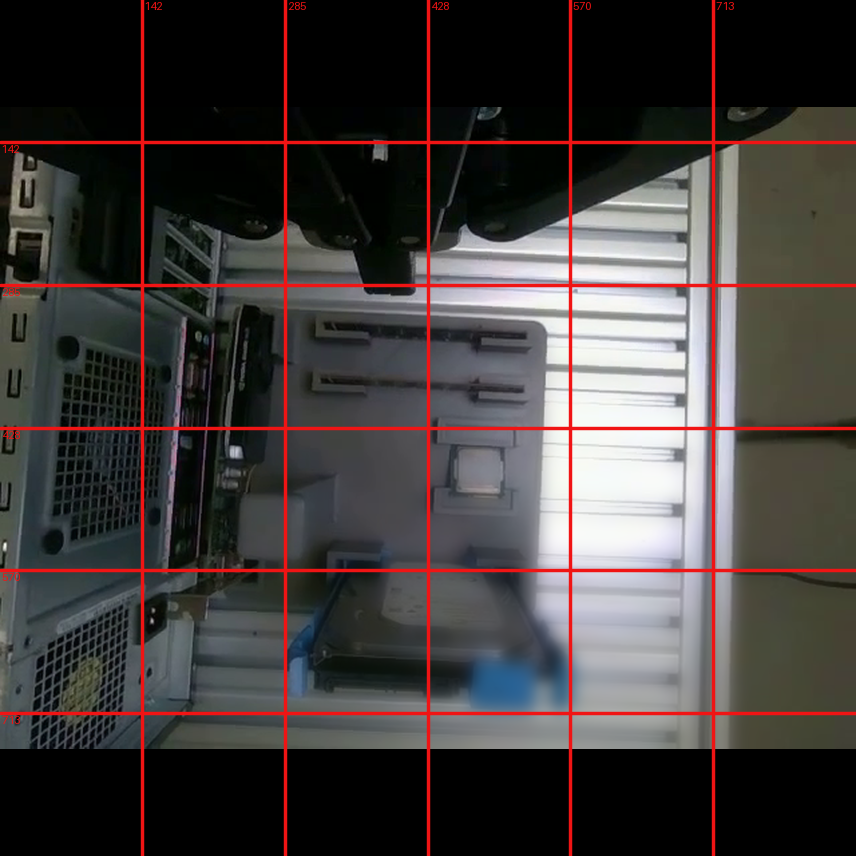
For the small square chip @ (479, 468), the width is 36 millimeters.
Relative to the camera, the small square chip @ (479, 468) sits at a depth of 360 millimeters.
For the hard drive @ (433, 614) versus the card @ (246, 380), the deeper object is the card.
